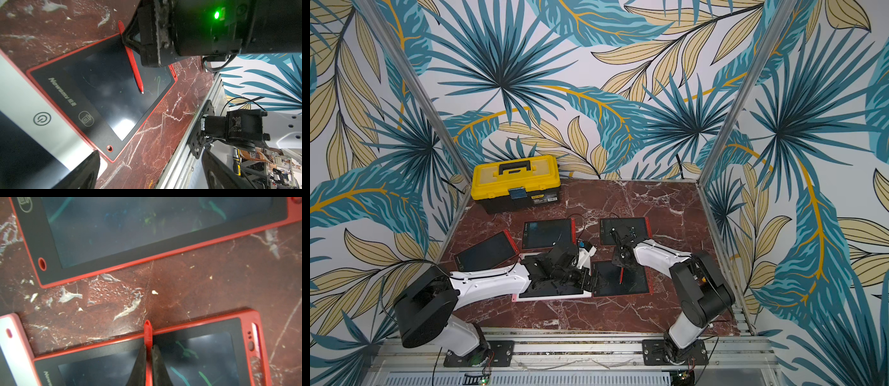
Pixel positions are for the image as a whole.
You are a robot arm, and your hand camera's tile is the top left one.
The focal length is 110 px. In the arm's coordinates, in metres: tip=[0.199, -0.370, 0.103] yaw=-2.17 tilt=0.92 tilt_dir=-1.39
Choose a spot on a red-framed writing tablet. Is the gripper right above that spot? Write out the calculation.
Red-framed writing tablet: at (73, 98)
Where the gripper would land: (112, 136)
Offset right in the image: about -0.050 m
Offset up in the image: about 0.050 m
Image right, in the arm's axes = (cos(yaw), sin(yaw)) = (cos(-2.17), sin(-2.17)) = (-0.564, -0.826)
Image up, in the arm's axes = (-sin(yaw), cos(yaw)) = (0.826, -0.564)
Move = offset right * image right + offset up * image up = -0.050 * (-0.564, -0.826) + 0.050 * (0.826, -0.564) = (0.070, 0.013) m
New position = tip + move = (0.199, -0.370) + (0.070, 0.013) = (0.269, -0.357) m
Distance to move = sqrt(0.070^2 + 0.013^2) = 0.071 m
Lined up (within 0.02 m)? 0.071 >= 0.02, so no
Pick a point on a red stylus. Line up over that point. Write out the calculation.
Red stylus: at (132, 62)
Where the gripper would land: (112, 136)
Offset right in the image: about 0.032 m
Offset up in the image: about 0.115 m
Image right, in the arm's axes = (cos(yaw), sin(yaw)) = (cos(-2.17), sin(-2.17)) = (-0.564, -0.826)
Image up, in the arm's axes = (-sin(yaw), cos(yaw)) = (0.826, -0.564)
Move = offset right * image right + offset up * image up = 0.032 * (-0.564, -0.826) + 0.115 * (0.826, -0.564) = (0.077, -0.091) m
New position = tip + move = (0.199, -0.370) + (0.077, -0.091) = (0.276, -0.461) m
Distance to move = sqrt(0.077^2 + (-0.091)^2) = 0.119 m
Lined up before moving (within 0.02 m)? 0.119 >= 0.02, so no
